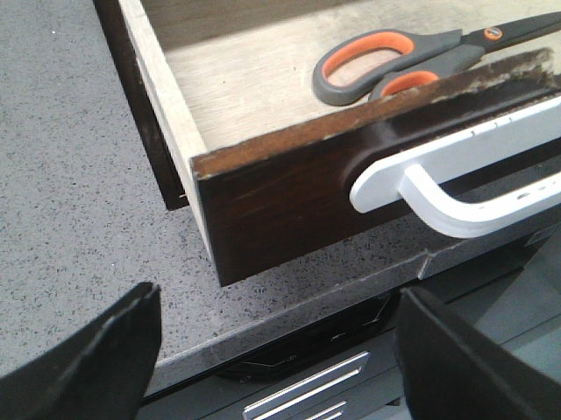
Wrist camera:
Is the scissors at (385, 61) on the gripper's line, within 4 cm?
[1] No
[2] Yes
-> 1
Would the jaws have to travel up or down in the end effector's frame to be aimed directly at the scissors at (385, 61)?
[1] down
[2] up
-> 2
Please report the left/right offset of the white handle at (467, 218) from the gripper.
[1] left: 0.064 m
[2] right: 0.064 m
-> 2
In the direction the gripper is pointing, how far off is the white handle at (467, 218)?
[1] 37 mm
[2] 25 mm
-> 1
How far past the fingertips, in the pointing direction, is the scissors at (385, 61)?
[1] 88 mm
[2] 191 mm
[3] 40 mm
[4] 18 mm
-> 2
